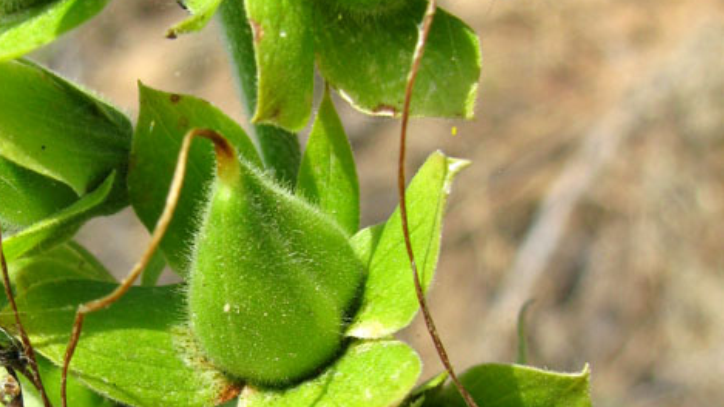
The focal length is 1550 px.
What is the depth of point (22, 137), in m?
0.087
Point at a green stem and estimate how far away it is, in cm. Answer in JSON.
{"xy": [246, 79], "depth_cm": 9.6}
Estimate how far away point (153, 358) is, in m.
0.088
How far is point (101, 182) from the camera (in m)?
0.092
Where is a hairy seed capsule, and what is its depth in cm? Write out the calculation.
Position in the image: (269, 278)
Edges: (229, 145), (287, 383)
Size in pixels = sqrt((287 - 229)^2 + (383 - 145)^2) = 245 px
Real size: about 1.4 cm
Depth = focal length * real size / size in pixels = 1550 * 1.4 / 245 = 8.9 cm
